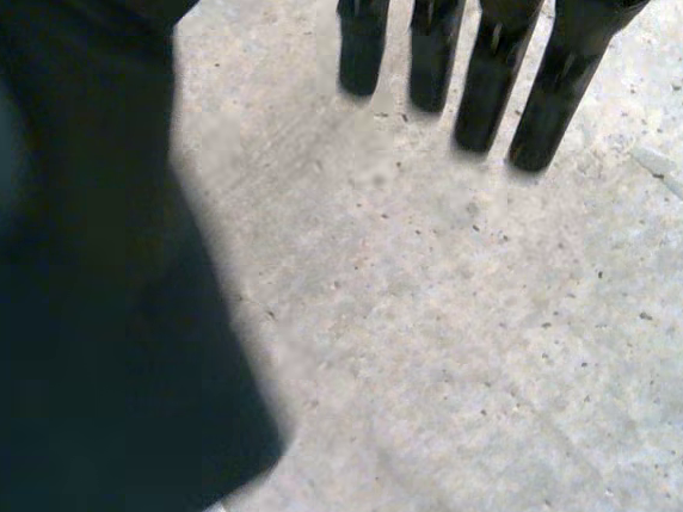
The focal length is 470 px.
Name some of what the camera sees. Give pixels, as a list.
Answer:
- shorts (91,318)

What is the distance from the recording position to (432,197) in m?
0.511

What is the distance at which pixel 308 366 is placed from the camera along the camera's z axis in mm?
505

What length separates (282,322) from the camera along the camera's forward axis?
0.515m

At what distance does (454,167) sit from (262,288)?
0.820ft

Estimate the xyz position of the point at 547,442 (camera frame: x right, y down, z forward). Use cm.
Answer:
(20.2, 18.3, 46.0)

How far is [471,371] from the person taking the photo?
1.575 feet

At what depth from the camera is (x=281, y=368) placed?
50.9 cm

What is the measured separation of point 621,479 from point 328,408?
0.951ft

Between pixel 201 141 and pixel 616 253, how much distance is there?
478 mm

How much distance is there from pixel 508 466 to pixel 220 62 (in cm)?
55.4

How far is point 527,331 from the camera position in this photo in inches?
18.80

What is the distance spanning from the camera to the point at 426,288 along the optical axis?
498mm

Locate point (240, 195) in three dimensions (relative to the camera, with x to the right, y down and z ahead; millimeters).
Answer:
(-116, -70, 544)

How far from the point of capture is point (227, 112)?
56.1 cm
